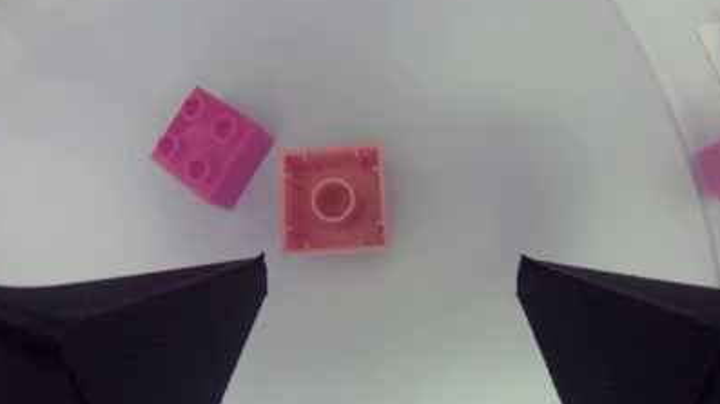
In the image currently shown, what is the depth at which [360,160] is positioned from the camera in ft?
0.403

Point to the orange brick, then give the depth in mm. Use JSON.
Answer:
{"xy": [332, 198], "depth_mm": 127}

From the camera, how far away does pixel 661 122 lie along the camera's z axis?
133 mm

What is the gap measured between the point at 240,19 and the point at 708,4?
235mm

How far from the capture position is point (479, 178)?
0.139 m

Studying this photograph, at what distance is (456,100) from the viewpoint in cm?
14.5

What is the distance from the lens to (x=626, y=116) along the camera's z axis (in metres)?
0.136

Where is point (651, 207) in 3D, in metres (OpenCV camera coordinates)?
(0.111, 0.005, 0.129)

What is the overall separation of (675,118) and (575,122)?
0.050 meters

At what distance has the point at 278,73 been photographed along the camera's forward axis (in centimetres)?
15.5

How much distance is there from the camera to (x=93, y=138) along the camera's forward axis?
0.162 meters

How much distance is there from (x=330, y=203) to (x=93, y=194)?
0.378 feet

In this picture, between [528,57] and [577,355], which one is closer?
[577,355]

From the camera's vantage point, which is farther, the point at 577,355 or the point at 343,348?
the point at 343,348

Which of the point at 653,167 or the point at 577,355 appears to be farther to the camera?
the point at 653,167

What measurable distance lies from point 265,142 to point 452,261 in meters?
0.078

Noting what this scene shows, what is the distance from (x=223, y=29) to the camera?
0.162m

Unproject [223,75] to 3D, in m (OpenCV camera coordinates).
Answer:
(-0.057, -0.051, 0.158)
